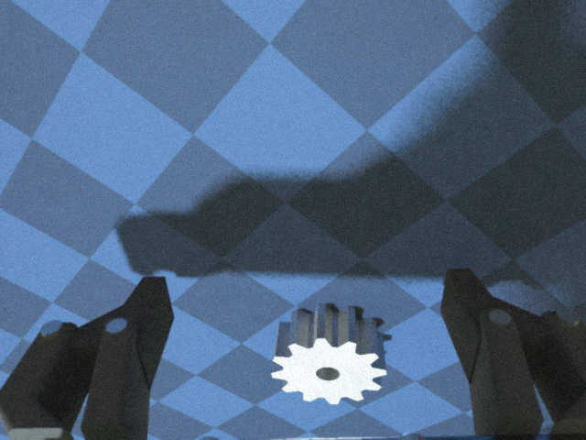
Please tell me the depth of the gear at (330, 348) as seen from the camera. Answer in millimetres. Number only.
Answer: 140
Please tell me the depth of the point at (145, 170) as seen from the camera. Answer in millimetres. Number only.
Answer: 120
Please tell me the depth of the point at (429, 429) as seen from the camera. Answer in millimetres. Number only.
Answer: 193
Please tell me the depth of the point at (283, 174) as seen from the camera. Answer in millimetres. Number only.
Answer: 118
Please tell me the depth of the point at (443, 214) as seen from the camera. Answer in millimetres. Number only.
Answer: 122
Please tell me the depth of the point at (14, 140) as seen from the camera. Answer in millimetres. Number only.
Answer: 118
